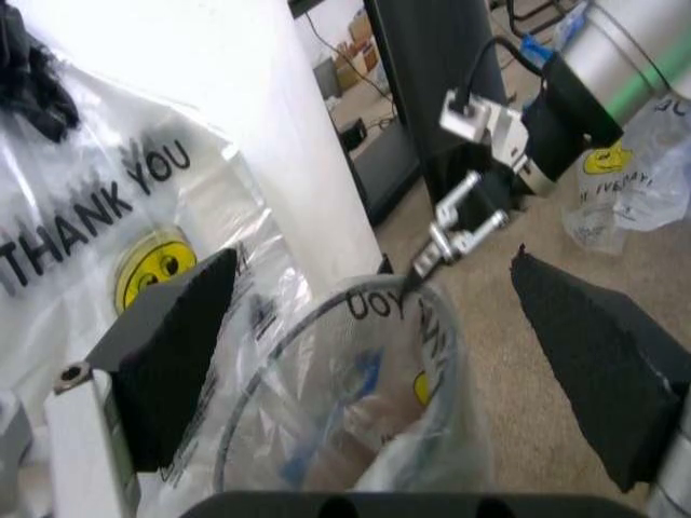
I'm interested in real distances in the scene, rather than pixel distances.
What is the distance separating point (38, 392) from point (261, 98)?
460mm

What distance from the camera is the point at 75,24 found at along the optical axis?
15.80 inches

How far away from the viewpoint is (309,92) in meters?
0.734

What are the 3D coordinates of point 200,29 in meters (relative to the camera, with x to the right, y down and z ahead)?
(-0.220, -0.269, 0.536)

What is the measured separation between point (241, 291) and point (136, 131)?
0.196 meters

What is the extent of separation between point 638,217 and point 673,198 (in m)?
0.052

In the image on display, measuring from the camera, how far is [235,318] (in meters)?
0.483

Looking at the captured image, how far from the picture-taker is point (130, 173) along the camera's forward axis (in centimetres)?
40.2

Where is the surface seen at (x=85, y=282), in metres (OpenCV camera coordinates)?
(-0.255, 0.014, 0.346)

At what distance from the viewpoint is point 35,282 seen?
310 mm

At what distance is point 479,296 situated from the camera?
0.712 meters

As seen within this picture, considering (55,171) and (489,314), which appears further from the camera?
(489,314)

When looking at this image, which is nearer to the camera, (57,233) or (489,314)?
(57,233)

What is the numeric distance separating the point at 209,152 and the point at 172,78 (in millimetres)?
132

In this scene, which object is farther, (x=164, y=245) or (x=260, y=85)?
(x=260, y=85)

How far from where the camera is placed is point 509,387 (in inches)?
21.42

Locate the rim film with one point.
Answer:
[444, 325]

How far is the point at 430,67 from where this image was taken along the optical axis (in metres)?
0.764
